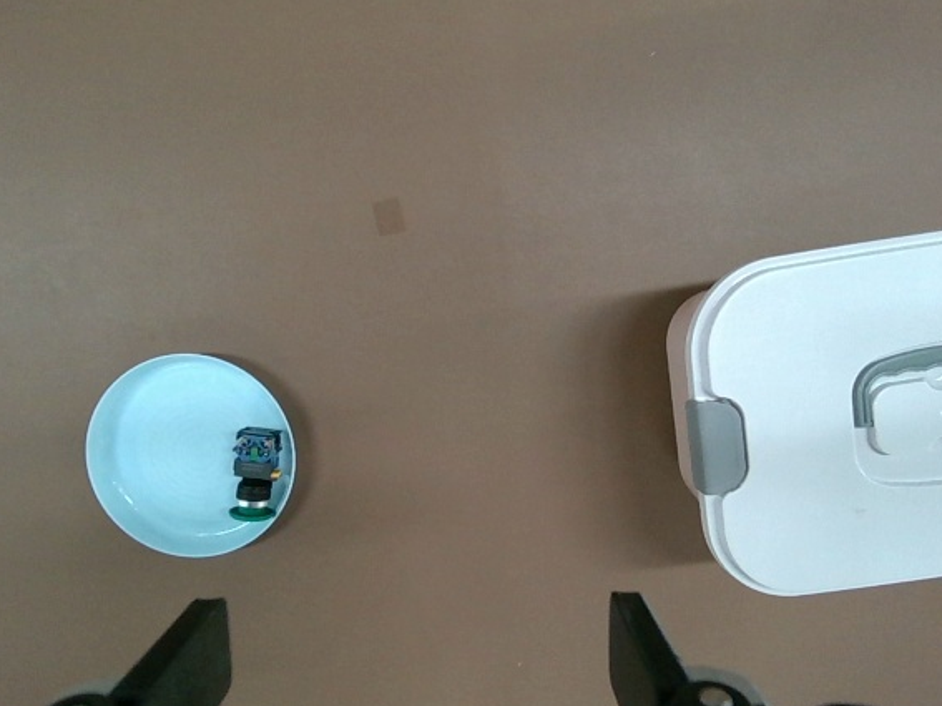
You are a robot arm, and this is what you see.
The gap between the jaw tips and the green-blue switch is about 42.4 centimeters.
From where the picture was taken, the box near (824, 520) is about 43.7 centimeters away.
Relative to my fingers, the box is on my right.
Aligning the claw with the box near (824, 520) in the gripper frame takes 25.7 centimeters to the right and 7.0 centimeters down.
